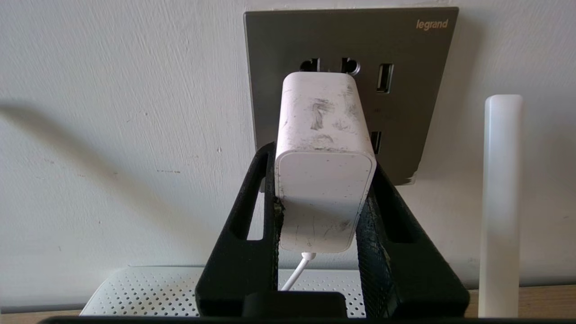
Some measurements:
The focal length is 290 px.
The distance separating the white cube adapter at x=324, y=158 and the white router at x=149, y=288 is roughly 16.3 cm.
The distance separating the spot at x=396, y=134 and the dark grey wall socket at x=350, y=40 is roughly 5.2 cm.
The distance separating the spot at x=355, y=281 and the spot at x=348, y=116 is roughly 14.0 cm.
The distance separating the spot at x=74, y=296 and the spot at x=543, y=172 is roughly 32.3 cm.
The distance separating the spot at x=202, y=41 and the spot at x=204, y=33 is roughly 0.4 cm.
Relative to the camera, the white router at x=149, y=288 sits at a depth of 18.8 cm.
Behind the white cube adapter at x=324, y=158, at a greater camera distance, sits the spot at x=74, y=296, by 12.8 cm.
